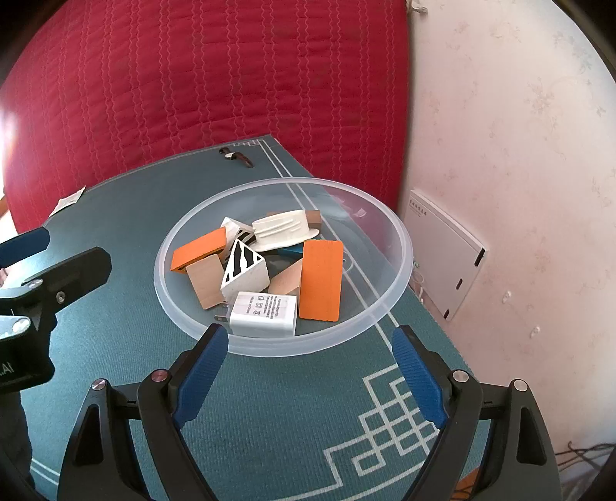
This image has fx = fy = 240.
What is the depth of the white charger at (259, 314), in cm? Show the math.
Real span ≈ 4.7 cm
Edge pixels: (227, 313), (296, 316)
Span in the image = √((296 - 227)² + (316 - 313)²) = 69 px
Distance = focal length · real span / span in the image = 240 · 4.7 / 69 = 16.3 cm
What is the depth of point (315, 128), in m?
0.66
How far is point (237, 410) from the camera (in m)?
0.12
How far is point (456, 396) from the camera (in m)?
0.06
